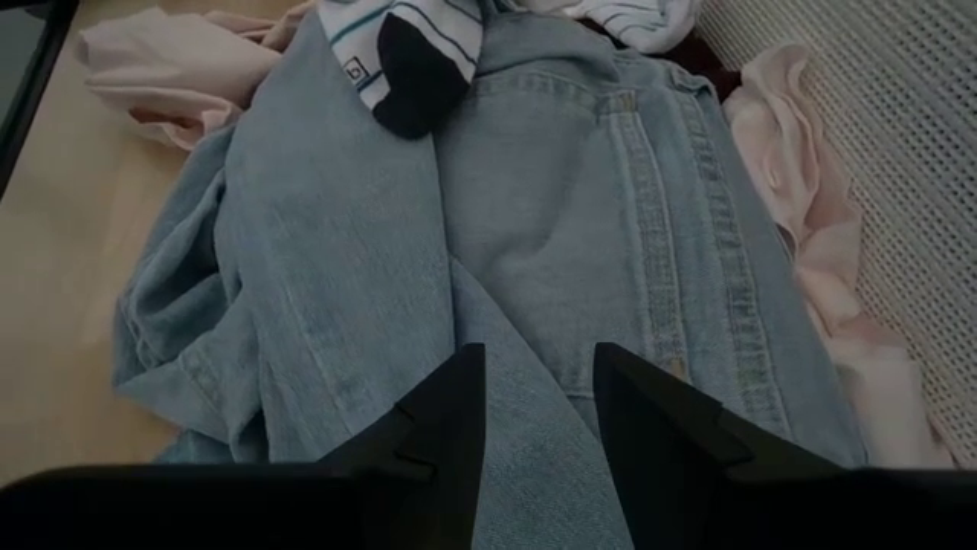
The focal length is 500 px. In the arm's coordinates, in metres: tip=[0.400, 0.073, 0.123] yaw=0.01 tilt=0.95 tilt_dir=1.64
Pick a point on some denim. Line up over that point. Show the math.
Denim: pixel (554, 229)
Spot straight below the gripper: (538, 437)
Error right in the image ~ 0.011 m
Error up in the image ~ 0.080 m
Image right, in the arm's axes = (cos(yaw), sin(yaw)) = (cos(0.01), sin(0.01)) = (1.000, 0.010)
Image up, in the arm's axes = (-sin(yaw), cos(yaw)) = (-0.010, 1.000)
Move = error right * image right + error up * image up = 0.011 * (1.000, 0.010) + 0.080 * (-0.010, 1.000) = (0.010, 0.080) m
Target = tip + move = (0.400, 0.073) + (0.010, 0.080) = (0.410, 0.153) m
Length of the move = sqrt(0.010**2 + 0.080**2) = 0.081 m
Lined up already (within 0.02 m)? 0.081 >= 0.02, so no
